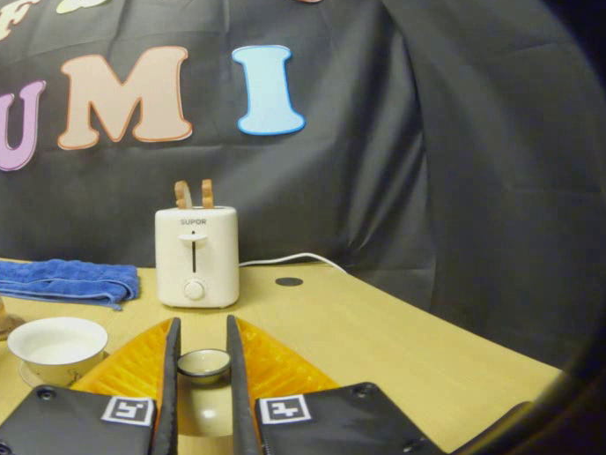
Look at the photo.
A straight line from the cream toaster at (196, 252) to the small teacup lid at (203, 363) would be 31.5 cm long.
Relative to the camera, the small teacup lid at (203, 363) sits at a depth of 11.0 cm.
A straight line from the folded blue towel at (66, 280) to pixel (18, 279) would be 11.0 cm long.
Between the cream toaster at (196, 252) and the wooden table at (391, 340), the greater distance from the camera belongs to the cream toaster.
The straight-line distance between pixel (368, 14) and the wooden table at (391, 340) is 110.0 cm.
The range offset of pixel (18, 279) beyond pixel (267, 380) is 22.4 cm.
